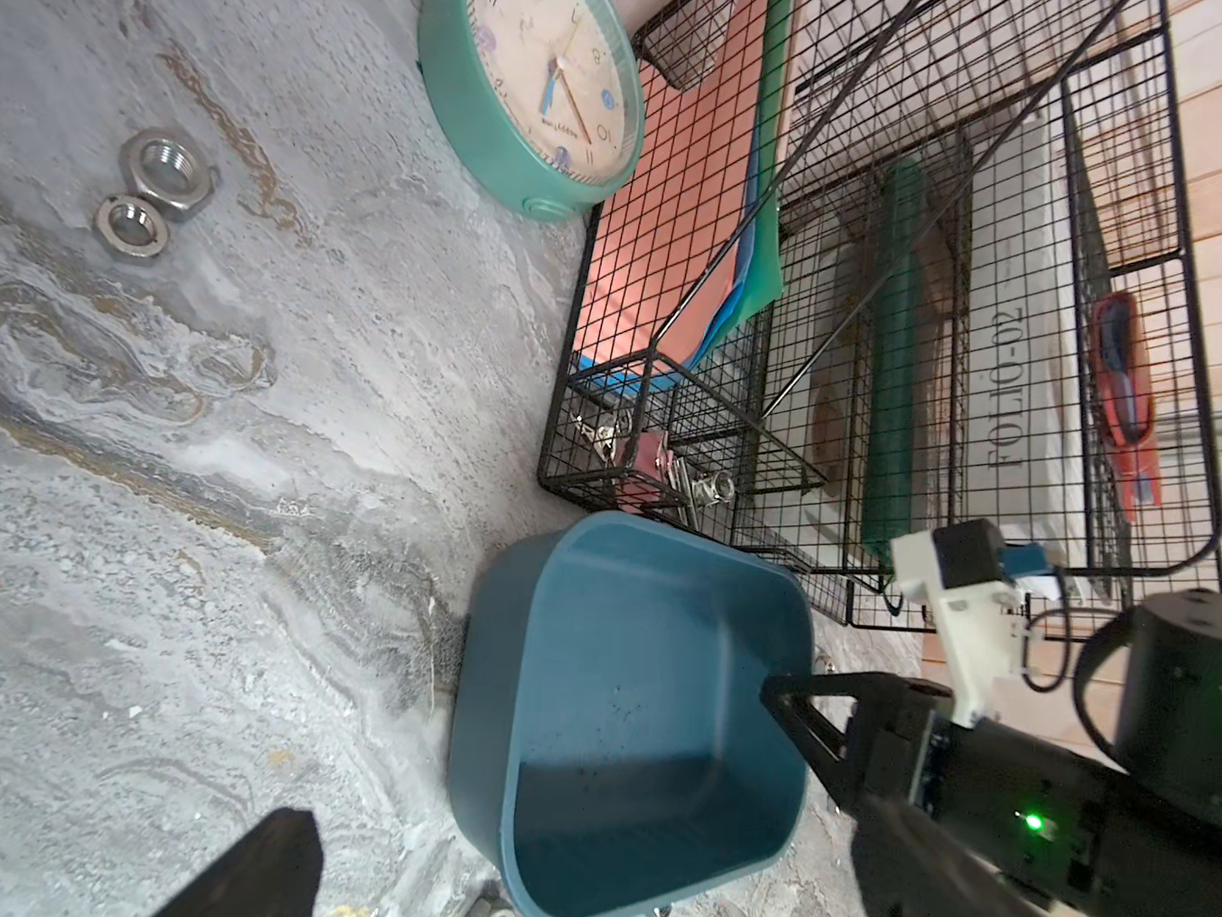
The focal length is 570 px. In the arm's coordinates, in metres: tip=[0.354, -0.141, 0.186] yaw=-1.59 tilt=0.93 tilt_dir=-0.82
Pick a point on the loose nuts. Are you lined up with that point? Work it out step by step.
Loose nuts: at (169, 169)
Going straight down, the gripper lands at: (276, 681)
Error right in the image ≈ -0.047 m
Error up in the image ≈ 0.168 m
Image right, in the arm's axes = (cos(yaw), sin(yaw)) = (cos(-1.59), sin(-1.59)) = (-0.019, -1.000)
Image up, in the arm's axes = (-sin(yaw), cos(yaw)) = (1.000, -0.019)
Move = error right · image right + error up · image up = -0.047 · (-0.019, -1.000) + 0.168 · (1.000, -0.019) = (0.169, 0.044) m
Target = tip + move = (0.354, -0.141) + (0.169, 0.044) = (0.523, -0.097) m
Length of the move = √(0.169² + 0.044²) = 0.175 m
Lined up (within 0.02 m)? 0.175 ≥ 0.02, so no
